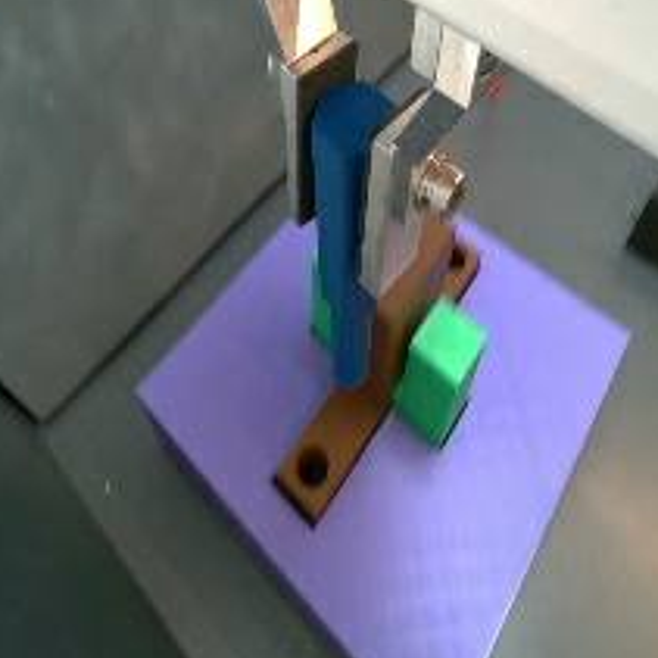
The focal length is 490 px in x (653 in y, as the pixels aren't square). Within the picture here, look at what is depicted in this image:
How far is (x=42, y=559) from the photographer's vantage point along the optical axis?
0.820ft

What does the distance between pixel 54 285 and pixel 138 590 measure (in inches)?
7.08

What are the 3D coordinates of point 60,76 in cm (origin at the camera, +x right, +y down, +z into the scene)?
(-20.1, -14.2, 35.7)

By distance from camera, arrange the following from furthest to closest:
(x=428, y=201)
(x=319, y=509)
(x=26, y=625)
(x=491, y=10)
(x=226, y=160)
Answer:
(x=226, y=160)
(x=319, y=509)
(x=26, y=625)
(x=428, y=201)
(x=491, y=10)

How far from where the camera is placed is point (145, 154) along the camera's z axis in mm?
393

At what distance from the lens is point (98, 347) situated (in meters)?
0.377

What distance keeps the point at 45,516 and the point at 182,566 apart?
3.38 inches

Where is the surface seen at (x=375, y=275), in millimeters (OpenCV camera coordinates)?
(13, -11, 138)

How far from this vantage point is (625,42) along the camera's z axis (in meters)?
0.059

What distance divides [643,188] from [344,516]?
1.246 feet

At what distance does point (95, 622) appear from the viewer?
0.813ft

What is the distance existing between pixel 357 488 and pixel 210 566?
0.360ft

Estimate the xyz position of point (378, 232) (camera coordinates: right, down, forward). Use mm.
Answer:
(13, -19, 127)

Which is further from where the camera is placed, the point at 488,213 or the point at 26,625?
the point at 488,213

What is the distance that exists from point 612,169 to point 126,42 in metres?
0.444

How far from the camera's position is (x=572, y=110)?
50.7 centimetres

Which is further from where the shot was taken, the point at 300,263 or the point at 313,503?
the point at 300,263

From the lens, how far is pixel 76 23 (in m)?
0.362

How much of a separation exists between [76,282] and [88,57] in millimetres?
130

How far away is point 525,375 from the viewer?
1.019 feet

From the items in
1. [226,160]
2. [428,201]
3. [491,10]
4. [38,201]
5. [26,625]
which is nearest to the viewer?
[491,10]

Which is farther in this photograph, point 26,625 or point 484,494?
point 484,494

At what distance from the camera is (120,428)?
360 millimetres
